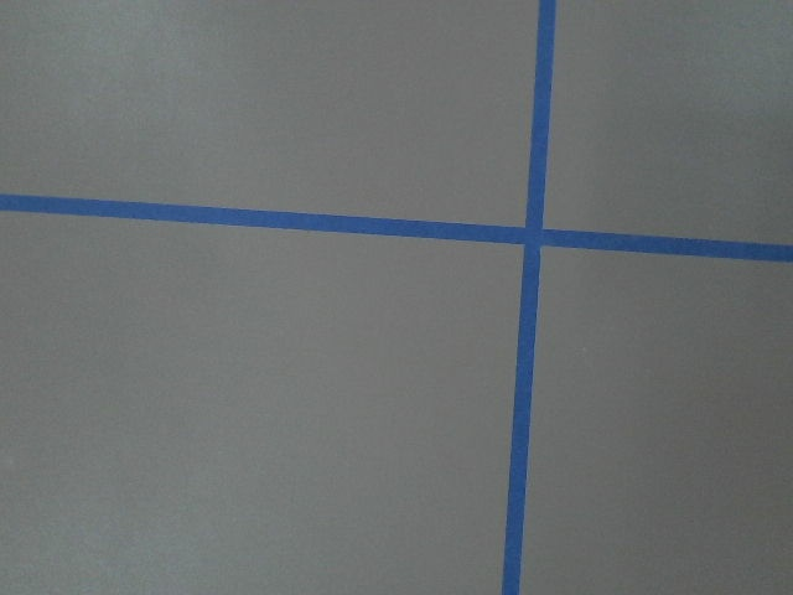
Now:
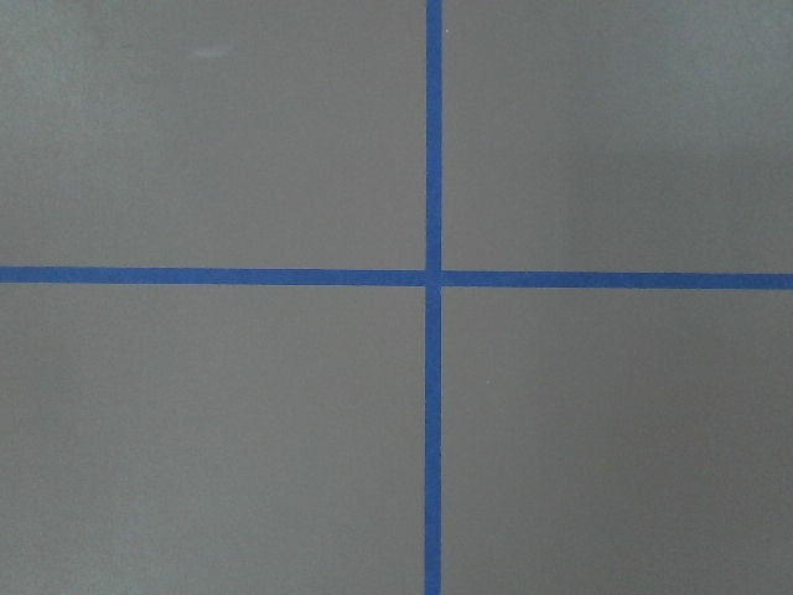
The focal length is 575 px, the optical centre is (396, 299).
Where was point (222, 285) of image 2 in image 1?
[311, 232]
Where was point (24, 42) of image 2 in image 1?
out of view
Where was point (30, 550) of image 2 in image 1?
[104, 491]
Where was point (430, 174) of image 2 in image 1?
[536, 125]
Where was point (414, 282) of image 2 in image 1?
[513, 239]
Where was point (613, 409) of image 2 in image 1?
[717, 386]
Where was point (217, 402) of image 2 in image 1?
[300, 352]
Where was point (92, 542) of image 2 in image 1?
[166, 486]
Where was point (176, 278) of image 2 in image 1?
[265, 222]
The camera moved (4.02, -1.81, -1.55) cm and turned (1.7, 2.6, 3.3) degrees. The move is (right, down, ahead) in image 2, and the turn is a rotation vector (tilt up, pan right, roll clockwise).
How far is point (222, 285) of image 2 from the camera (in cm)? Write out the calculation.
Same point in image 1: (311, 232)
Lens distortion: small
Corrected for the turn = (311, 232) rotated by (-1.7, -2.6, -3.3) degrees = (281, 255)
Parallax in x = 281 - 222 = 59 px
Pixels from centre = 281 - 396 = -115 px
Depth = (focal length * move right - pixels from centre * move ahead) / parallax = (575 * 4.02 - (-115) * (-1.55)) / 59 = (2311.5 - 178.25) / 59 = 2133.25 / 59 = 36.2 cm
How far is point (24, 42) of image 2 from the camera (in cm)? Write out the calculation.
Same point in image 1: out of view, so can't triangulate
Depth by eye ~ 36.1 cm
